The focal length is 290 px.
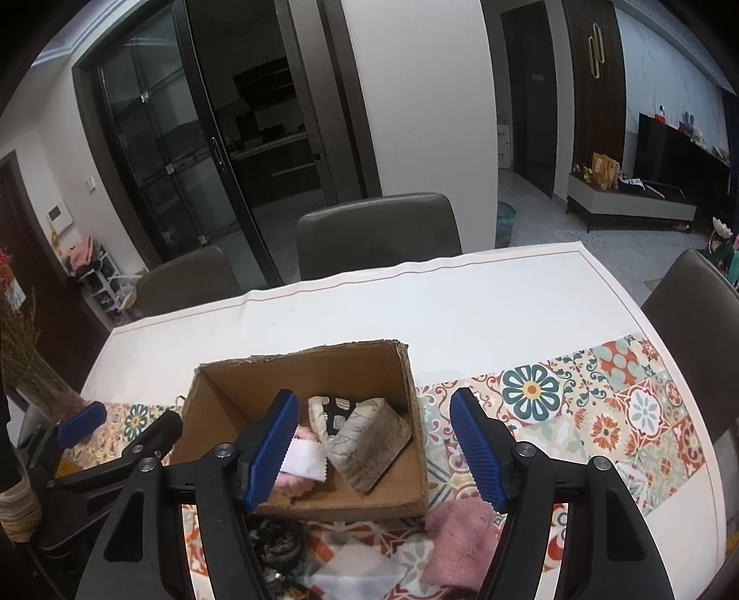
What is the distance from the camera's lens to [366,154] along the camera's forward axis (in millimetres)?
1144

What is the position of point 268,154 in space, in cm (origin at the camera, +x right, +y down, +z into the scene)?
(-122.3, -191.2, 277.0)

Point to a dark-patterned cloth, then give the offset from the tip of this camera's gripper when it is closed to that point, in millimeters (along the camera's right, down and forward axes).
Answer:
(335, 409), offset (-43, 64, 173)

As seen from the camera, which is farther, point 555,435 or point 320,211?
point 320,211

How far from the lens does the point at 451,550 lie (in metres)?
0.20

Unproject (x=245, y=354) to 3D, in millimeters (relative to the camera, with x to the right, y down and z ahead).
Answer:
(-243, 69, 498)

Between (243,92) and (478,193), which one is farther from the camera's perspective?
(243,92)

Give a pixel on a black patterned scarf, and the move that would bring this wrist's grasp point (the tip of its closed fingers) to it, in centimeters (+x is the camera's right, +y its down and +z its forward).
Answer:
(277, 545), offset (-10.5, 20.9, 9.4)

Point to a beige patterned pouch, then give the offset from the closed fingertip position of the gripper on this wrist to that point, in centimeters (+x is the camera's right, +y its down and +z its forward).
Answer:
(370, 439), offset (-0.5, 8.9, 14.9)

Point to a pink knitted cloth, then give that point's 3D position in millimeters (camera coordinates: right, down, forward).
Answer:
[457,545], at (81, 219, 201)

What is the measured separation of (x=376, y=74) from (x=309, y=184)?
2.42 metres

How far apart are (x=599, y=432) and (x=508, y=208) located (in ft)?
5.77

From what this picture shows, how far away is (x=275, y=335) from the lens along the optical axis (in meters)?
0.52

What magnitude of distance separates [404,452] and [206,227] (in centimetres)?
170.8

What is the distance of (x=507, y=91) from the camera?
2.37m

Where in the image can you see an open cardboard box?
(222, 416)

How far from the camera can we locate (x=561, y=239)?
1785 mm

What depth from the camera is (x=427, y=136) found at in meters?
1.08

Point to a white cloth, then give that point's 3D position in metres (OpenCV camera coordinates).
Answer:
(305,459), at (-0.076, 0.158, 0.285)

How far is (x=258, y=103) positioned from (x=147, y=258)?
8.305 feet

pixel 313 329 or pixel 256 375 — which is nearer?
pixel 256 375

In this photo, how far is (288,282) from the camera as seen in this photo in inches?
74.98

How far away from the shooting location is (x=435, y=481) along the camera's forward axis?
294mm
